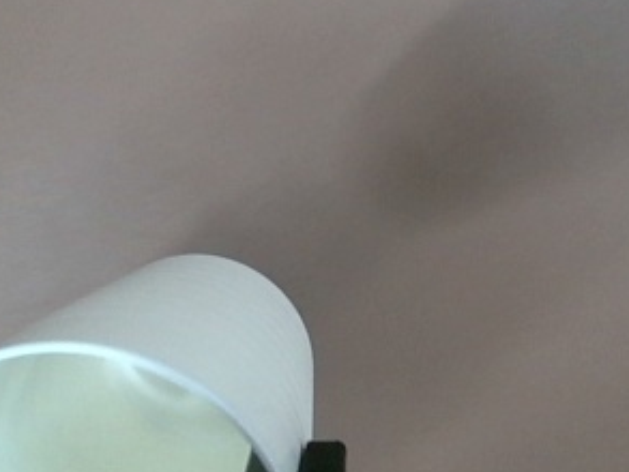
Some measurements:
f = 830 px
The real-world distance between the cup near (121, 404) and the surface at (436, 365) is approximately 0.136 metres.
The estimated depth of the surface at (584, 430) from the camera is 0.312 metres.
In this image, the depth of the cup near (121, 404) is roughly 0.215 metres.
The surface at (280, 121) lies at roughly 0.292 metres from the camera.
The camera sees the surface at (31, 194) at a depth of 0.317 metres.
